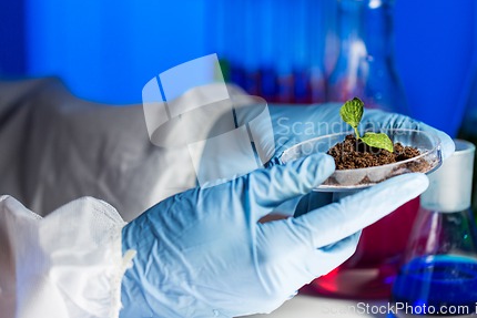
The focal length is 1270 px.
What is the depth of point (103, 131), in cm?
97.6
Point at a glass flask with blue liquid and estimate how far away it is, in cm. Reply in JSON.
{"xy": [445, 250], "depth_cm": 80.1}
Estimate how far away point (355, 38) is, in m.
0.93
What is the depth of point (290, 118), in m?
0.89
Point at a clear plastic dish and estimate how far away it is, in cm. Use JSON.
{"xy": [374, 172], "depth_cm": 69.3}
